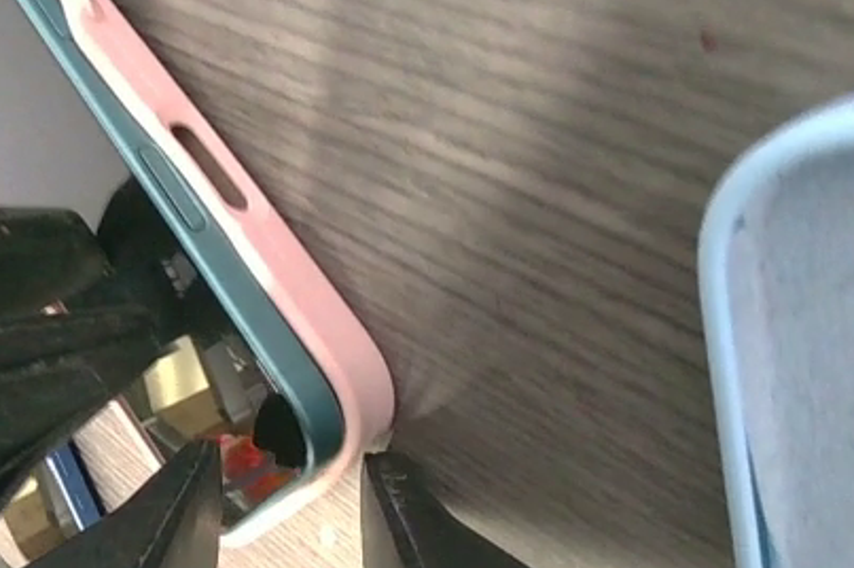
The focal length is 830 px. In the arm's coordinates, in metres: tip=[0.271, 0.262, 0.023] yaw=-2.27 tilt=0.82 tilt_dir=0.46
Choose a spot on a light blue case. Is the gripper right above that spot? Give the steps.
Light blue case: at (840, 229)
Spot straight below the gripper: (288, 466)
Error right in the picture ~ 0.068 m
Error up in the picture ~ 0.065 m
Picture right, in the arm's axes = (cos(yaw), sin(yaw)) = (cos(-2.27), sin(-2.27)) = (-0.644, -0.765)
Picture up, in the arm's axes = (-sin(yaw), cos(yaw)) = (0.765, -0.644)
Move = error right * picture right + error up * picture up = 0.068 * (-0.644, -0.765) + 0.065 * (0.765, -0.644) = (0.006, -0.094) m
Target = tip + move = (0.271, 0.262) + (0.006, -0.094) = (0.277, 0.168) m
Distance to move = sqrt(0.006**2 + (-0.094)**2) = 0.094 m
Lined up (within 0.02 m)? 0.094 >= 0.02, so no
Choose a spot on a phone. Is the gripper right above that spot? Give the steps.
Phone: at (30, 123)
Spot straight below the gripper: (288, 466)
Error right in the picture ~ -0.071 m
Error up in the picture ~ 0.047 m
Picture right, in the arm's axes = (cos(yaw), sin(yaw)) = (cos(-2.27), sin(-2.27)) = (-0.644, -0.765)
Picture up, in the arm's axes = (-sin(yaw), cos(yaw)) = (0.765, -0.644)
Move = error right * picture right + error up * picture up = -0.071 * (-0.644, -0.765) + 0.047 * (0.765, -0.644) = (0.082, 0.024) m
Target = tip + move = (0.271, 0.262) + (0.082, 0.024) = (0.353, 0.286) m
Distance to move = sqrt(0.082**2 + 0.024**2) = 0.085 m
Lined up (within 0.02 m)? 0.085 >= 0.02, so no
